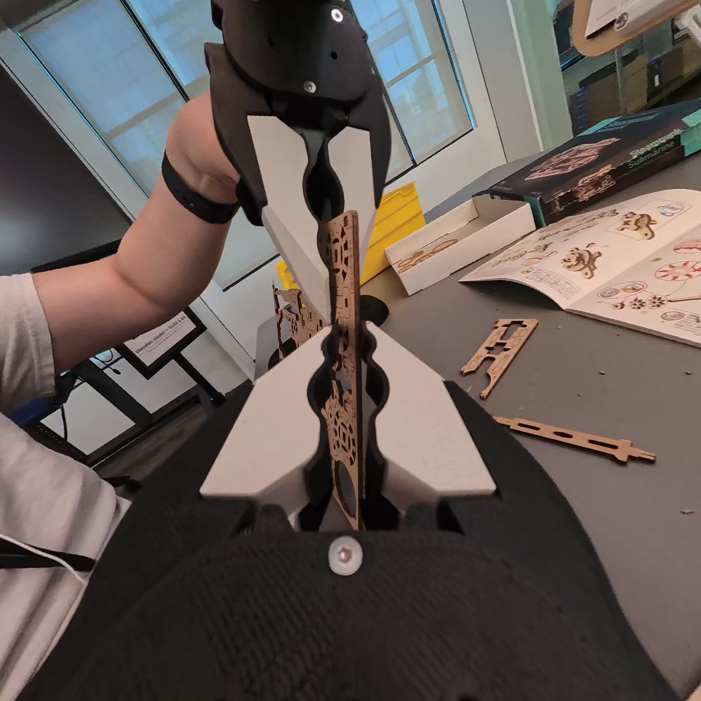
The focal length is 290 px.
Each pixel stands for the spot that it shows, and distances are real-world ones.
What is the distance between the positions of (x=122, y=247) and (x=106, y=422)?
300.7cm

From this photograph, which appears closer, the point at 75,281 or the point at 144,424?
the point at 75,281

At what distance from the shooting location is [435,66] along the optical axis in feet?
8.961

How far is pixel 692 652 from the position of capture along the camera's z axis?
8.3cm

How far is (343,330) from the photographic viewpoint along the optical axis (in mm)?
145

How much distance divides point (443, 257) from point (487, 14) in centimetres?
354.4

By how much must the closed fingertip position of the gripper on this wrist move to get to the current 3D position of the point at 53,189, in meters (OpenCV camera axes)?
(-1.112, -0.590, 0.949)

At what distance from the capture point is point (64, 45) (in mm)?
2059

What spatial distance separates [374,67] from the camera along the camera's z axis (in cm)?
261.4

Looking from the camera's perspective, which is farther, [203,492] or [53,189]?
[53,189]

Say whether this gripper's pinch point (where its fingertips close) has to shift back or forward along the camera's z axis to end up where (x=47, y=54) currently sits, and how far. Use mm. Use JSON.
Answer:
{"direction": "forward", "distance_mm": 1895}

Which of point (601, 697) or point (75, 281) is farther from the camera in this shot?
point (75, 281)

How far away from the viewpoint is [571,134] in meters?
2.784

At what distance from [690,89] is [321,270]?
464.5 centimetres

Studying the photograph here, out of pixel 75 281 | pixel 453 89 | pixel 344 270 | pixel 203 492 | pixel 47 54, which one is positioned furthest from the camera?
pixel 453 89

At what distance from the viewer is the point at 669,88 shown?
2559mm

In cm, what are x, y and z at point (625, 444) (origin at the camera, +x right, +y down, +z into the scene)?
(12.0, 4.1, 12.8)

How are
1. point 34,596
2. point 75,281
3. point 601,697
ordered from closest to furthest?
point 601,697 < point 34,596 < point 75,281

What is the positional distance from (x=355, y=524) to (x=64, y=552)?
0.736ft

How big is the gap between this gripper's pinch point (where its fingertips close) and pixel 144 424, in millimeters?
1799

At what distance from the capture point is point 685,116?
288 mm

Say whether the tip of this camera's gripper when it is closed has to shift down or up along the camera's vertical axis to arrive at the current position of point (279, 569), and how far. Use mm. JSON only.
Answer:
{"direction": "down", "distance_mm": 49}

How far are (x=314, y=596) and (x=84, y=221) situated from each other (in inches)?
63.42

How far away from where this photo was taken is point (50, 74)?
2056 mm

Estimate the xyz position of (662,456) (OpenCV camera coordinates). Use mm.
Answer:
(128, 44, 121)

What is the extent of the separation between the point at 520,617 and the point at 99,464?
369.0 cm

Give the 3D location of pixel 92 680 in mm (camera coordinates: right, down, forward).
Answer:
(-34, 43, 38)
